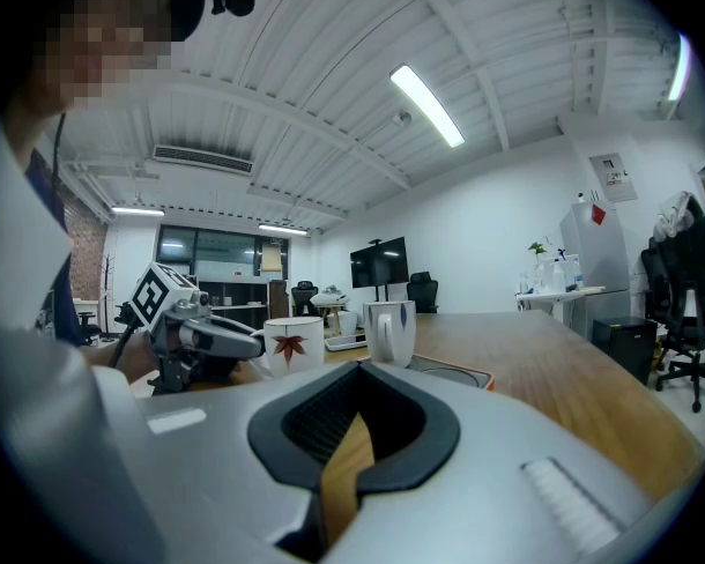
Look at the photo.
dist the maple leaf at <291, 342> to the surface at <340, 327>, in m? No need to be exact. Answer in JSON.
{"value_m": 3.2}
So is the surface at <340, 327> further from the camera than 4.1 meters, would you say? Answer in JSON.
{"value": false}
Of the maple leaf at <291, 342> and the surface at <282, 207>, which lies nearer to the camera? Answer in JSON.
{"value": "maple leaf at <291, 342>"}
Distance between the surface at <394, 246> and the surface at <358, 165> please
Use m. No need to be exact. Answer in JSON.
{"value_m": 1.5}
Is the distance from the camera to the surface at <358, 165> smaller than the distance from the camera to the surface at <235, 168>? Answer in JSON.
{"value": false}
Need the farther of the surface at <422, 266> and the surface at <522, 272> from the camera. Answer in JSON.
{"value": "surface at <422, 266>"}
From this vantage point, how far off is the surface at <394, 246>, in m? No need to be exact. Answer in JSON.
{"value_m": 2.7}
